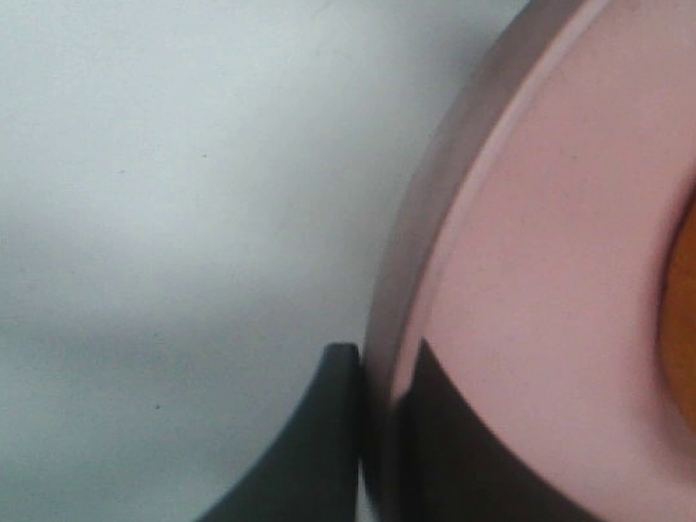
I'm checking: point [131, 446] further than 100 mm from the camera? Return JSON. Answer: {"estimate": true}
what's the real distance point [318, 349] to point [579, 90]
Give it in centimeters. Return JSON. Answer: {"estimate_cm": 13.9}
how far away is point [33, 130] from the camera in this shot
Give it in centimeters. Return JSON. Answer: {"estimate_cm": 16.7}
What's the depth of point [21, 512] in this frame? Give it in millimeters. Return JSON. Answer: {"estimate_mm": 194}
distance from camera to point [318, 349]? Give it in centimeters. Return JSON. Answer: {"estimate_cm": 22.8}
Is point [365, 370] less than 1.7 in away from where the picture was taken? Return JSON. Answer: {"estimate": false}
